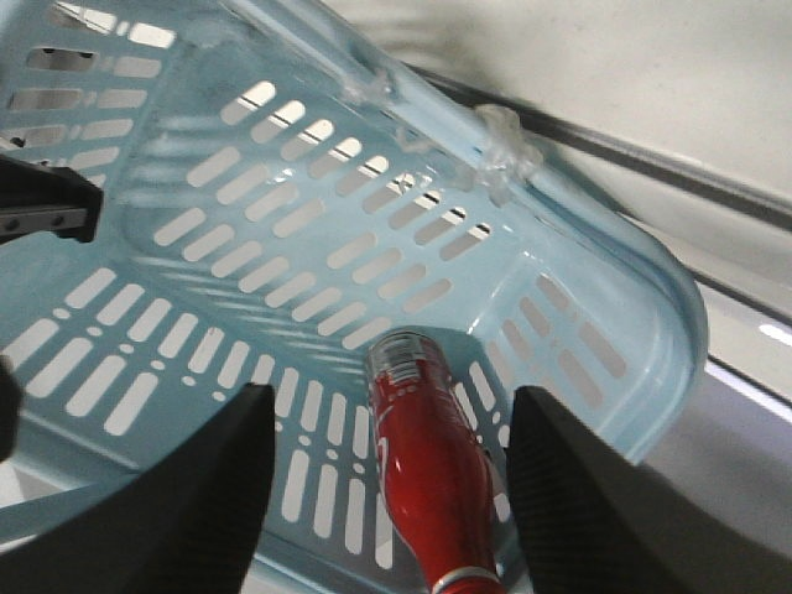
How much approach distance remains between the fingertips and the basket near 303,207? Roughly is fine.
27 centimetres

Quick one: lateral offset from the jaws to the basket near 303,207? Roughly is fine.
left: 5 centimetres

